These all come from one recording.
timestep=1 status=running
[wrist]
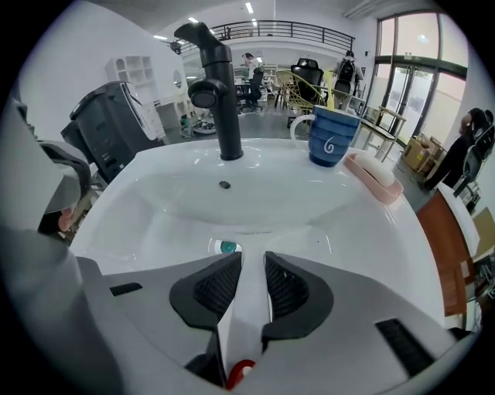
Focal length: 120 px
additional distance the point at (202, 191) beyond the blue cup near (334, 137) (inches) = 2.9
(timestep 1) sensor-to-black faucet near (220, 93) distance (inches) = 4.7
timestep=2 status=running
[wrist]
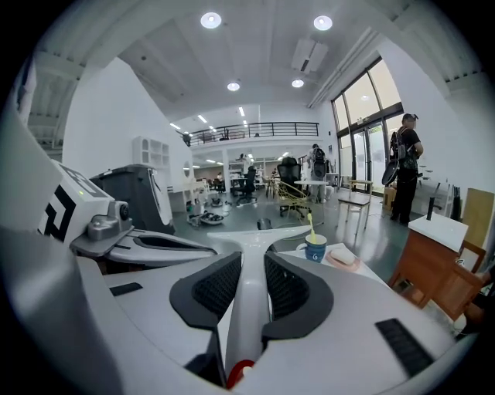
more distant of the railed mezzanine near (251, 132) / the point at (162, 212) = railed mezzanine near (251, 132)
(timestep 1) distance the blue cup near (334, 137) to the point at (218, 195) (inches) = 8.3
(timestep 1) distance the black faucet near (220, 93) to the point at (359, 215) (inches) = 9.9
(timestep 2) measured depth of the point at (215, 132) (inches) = 201.8
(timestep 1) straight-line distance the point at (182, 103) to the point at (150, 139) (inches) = 88.1
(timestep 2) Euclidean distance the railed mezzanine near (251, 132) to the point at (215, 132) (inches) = 69.5
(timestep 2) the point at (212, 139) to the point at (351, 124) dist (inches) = 229.9
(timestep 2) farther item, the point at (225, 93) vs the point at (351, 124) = point at (225, 93)
